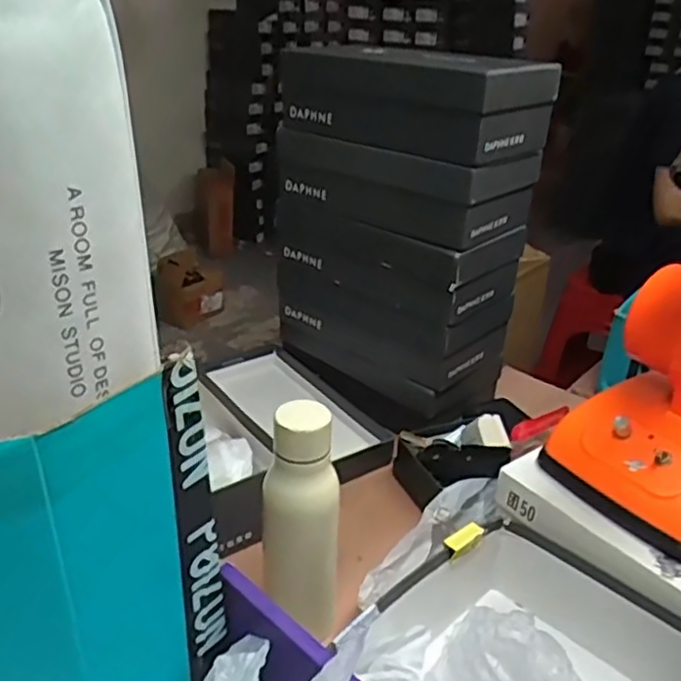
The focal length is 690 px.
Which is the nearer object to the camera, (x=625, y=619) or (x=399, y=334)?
(x=625, y=619)

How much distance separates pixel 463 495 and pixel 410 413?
197mm

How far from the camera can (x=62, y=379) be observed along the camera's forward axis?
0.350 metres

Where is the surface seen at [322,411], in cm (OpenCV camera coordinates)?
(-1.5, 5.8, 56.5)

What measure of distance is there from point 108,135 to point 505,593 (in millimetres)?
574

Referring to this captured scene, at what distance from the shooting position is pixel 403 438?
2.746 feet

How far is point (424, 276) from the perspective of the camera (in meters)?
0.800

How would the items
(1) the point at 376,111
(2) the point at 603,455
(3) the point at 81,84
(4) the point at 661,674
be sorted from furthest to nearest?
(1) the point at 376,111, (2) the point at 603,455, (4) the point at 661,674, (3) the point at 81,84

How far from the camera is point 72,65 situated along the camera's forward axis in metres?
0.306

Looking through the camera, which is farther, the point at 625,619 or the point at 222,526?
the point at 222,526

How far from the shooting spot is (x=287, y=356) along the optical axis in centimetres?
104.5

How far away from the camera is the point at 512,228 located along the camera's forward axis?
33.02 inches

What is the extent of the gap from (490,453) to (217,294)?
1.942 metres

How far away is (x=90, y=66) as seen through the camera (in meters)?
0.312

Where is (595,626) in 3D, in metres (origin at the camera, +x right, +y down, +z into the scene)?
(0.231, 0.259, 0.625)

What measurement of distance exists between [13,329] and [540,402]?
862mm

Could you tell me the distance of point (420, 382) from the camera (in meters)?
0.872

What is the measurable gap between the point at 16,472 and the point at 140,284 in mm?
114

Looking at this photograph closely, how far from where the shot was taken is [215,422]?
33.80 inches

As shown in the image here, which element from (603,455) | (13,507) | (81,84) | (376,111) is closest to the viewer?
(81,84)

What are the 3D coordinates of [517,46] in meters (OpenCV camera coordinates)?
(0.633, -1.051, 2.469)

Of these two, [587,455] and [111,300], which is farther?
[587,455]

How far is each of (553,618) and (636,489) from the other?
0.494 feet
